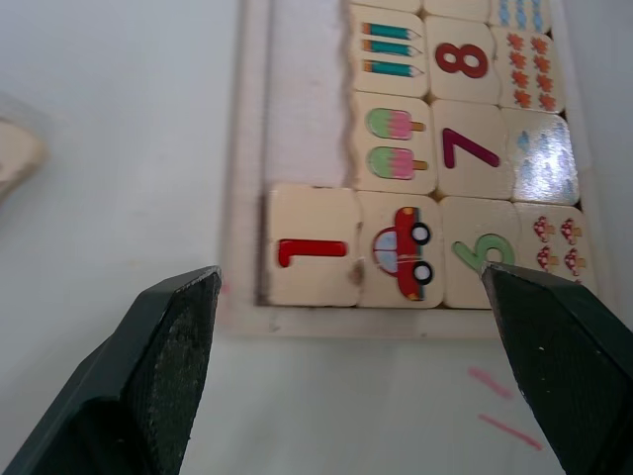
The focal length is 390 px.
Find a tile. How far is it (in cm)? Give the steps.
Location: (401, 233)
Endpoints: (400, 195), (401, 306)
Apparent size = √((401 - 400)² + (306 - 195)²) = 111 px
Real size ≈ 3.5 cm
Distance from the camera = focal length · real size / apparent size = 390 · 3.5 / 111 = 12.3 cm
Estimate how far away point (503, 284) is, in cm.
9.1
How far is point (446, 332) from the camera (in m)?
0.118
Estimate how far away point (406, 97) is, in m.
0.134
